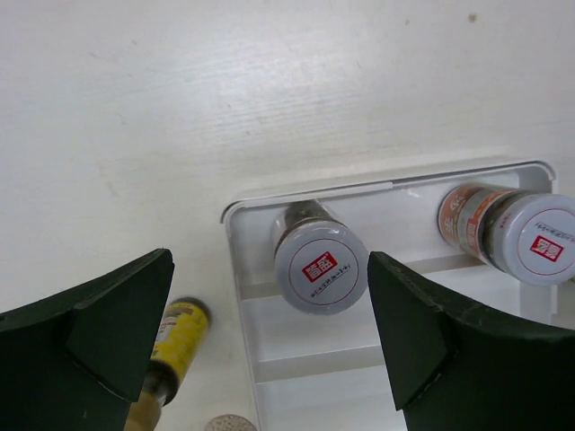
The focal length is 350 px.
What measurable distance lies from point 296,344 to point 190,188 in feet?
0.587

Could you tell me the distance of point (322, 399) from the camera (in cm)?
35.2

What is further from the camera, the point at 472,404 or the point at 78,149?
the point at 78,149

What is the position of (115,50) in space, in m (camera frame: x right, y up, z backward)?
(-0.140, 0.143, -0.296)

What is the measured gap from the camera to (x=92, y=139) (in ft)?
1.015

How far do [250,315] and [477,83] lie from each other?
0.291 meters

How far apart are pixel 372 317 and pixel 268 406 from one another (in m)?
0.138

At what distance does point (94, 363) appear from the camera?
0.302ft

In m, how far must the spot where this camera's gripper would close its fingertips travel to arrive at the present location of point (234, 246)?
0.170

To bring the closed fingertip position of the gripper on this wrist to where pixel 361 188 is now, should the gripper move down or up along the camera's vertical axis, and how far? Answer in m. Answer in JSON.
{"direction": "up", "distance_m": 0.041}

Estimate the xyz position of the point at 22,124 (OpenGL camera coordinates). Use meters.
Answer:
(-0.226, 0.083, -0.306)

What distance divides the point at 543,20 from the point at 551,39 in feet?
0.056

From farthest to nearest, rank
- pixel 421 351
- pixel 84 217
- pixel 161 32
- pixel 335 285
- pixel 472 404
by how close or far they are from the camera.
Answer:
pixel 84 217 → pixel 161 32 → pixel 335 285 → pixel 421 351 → pixel 472 404

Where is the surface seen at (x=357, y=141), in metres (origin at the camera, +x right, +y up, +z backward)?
(0.068, 0.069, -0.312)

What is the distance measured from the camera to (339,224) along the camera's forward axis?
0.221 metres

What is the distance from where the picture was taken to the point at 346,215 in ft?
1.039

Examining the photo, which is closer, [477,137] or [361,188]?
[361,188]

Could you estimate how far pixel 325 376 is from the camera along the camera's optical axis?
0.347 m

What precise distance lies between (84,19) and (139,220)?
0.175 meters

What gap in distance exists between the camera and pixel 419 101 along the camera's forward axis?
1.004 feet

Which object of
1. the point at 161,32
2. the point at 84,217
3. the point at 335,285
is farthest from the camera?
the point at 84,217

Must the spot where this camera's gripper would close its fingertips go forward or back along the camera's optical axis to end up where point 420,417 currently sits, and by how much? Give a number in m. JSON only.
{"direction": "back", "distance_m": 0.057}

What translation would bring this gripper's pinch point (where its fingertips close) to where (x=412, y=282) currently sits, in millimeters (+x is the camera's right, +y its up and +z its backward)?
(44, -2, 46)

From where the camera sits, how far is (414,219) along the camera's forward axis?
0.319 metres

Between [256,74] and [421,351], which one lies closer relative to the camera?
[421,351]

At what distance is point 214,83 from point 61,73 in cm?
13.1

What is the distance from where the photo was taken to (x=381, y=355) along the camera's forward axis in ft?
1.126
